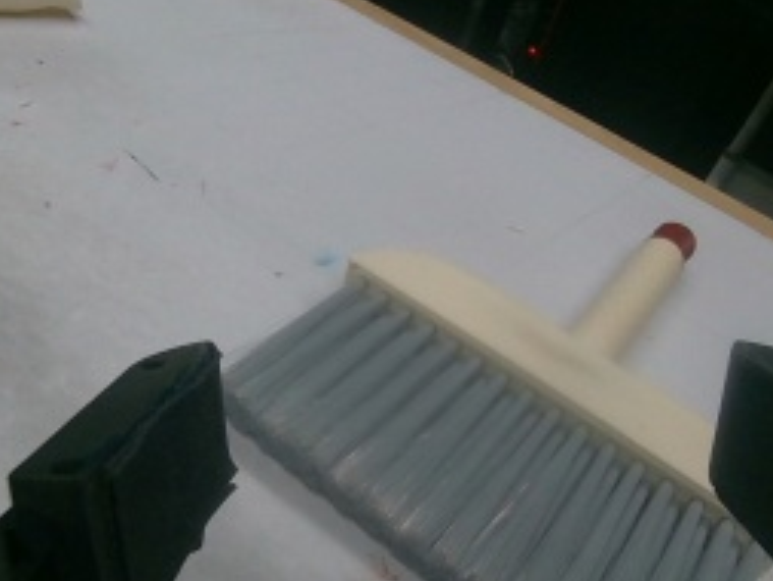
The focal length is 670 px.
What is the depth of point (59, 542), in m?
0.07
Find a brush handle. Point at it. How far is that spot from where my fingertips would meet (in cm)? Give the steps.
Where the fingertips would meet: pixel (470, 399), depth ≈ 11.2 cm
Brush handle: pixel (618, 310), depth ≈ 26.1 cm
Forward = object depth - fingertip depth = 26.1 - 11.2 = 14.9 cm
Right of the fingertips ≈ 7.0 cm
Down from the fingertips ≈ -2.6 cm
Straight-line distance = √(forward² + right² + down²) = √(14.9² + 7.0² + (-2.6)²) = 16.7 cm
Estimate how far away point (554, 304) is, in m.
0.28
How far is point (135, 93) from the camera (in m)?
0.31
